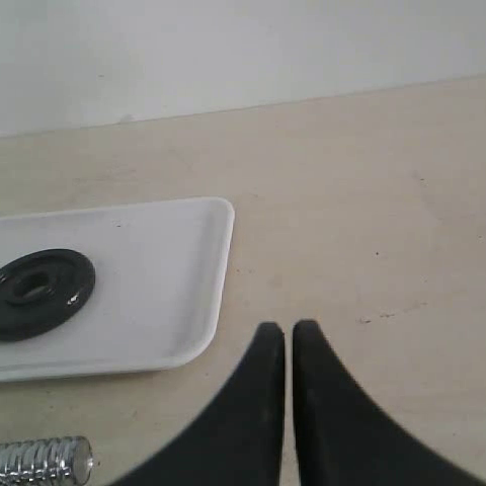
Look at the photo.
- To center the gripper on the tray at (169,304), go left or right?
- left
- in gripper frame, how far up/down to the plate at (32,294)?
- down 12.1 cm
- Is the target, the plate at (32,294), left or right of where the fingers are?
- left
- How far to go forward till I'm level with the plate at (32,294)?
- 25.9 cm
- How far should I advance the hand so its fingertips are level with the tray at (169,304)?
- 23.3 cm
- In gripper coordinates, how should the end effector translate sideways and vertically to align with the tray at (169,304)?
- left 8.9 cm, down 11.6 cm
